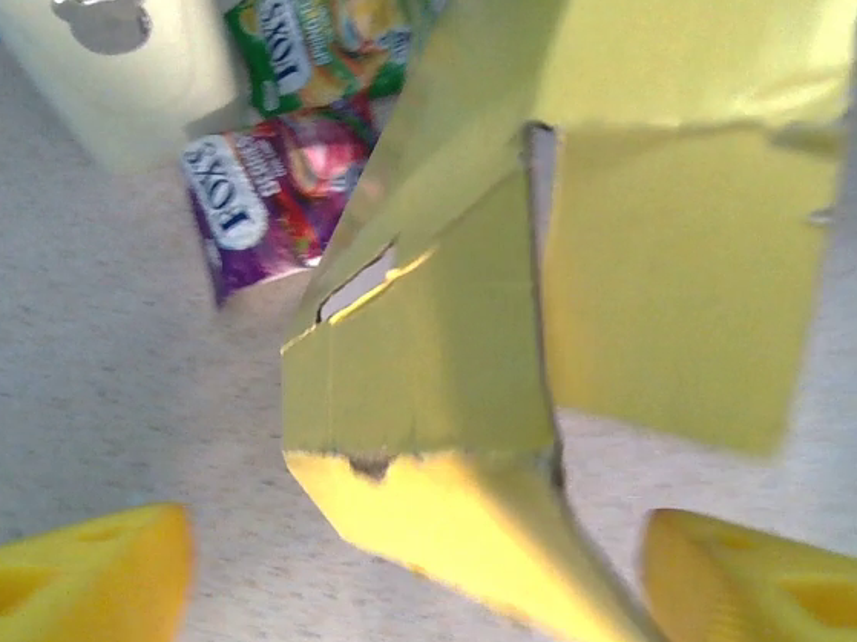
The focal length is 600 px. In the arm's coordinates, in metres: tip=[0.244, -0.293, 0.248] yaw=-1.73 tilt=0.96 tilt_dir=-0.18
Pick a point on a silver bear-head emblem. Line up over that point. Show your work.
Silver bear-head emblem: pixel (111, 23)
Where the gripper would land: (402, 606)
Offset right in the picture ≈ -0.166 m
Offset up in the picture ≈ 0.284 m
Picture right, in the arm's axes = (cos(yaw), sin(yaw)) = (cos(-1.73), sin(-1.73)) = (-0.159, -0.987)
Picture up, in the arm's axes = (-sin(yaw), cos(yaw)) = (0.987, -0.159)
Move = offset right × picture right + offset up × picture up = -0.166 × (-0.159, -0.987) + 0.284 × (0.987, -0.159) = (0.307, 0.119) m
Target = tip + move = (0.244, -0.293) + (0.307, 0.119) = (0.551, -0.174) m
Length of the move = √(0.307² + 0.119²) = 0.329 m
Lined up before moving (within 0.02 m)? 0.329 ≥ 0.02, so no
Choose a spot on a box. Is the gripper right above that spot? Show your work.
Box: pixel (581, 229)
Where the gripper would land: (402, 606)
Offset right in the picture ≈ 0.015 m
Offset up in the picture ≈ 0.022 m
Picture right, in the arm's axes = (cos(yaw), sin(yaw)) = (cos(-1.73), sin(-1.73)) = (-0.159, -0.987)
Picture up, in the arm's axes = (-sin(yaw), cos(yaw)) = (0.987, -0.159)
Move = offset right × picture right + offset up × picture up = 0.015 × (-0.159, -0.987) + 0.022 × (0.987, -0.159) = (0.019, -0.018) m
Target = tip + move = (0.244, -0.293) + (0.019, -0.018) = (0.263, -0.311) m
Length of the move = √(0.019² + (-0.018)²) = 0.026 m
Lined up (within 0.02 m)? 0.026 ≥ 0.02, so no
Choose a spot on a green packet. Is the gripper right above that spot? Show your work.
Green packet: pixel (330, 39)
Where the gripper would land: (402, 606)
Offset right in the picture ≈ -0.060 m
Offset up in the picture ≈ 0.384 m
Picture right, in the arm's axes = (cos(yaw), sin(yaw)) = (cos(-1.73), sin(-1.73)) = (-0.159, -0.987)
Picture up, in the arm's axes = (-sin(yaw), cos(yaw)) = (0.987, -0.159)
Move = offset right × picture right + offset up × picture up = -0.060 × (-0.159, -0.987) + 0.384 × (0.987, -0.159) = (0.389, -0.002) m
Target = tip + move = (0.244, -0.293) + (0.389, -0.002) = (0.633, -0.295) m
Length of the move = √(0.389² + (-0.002)²) = 0.389 m
Lined up (within 0.02 m)? 0.389 ≥ 0.02, so no
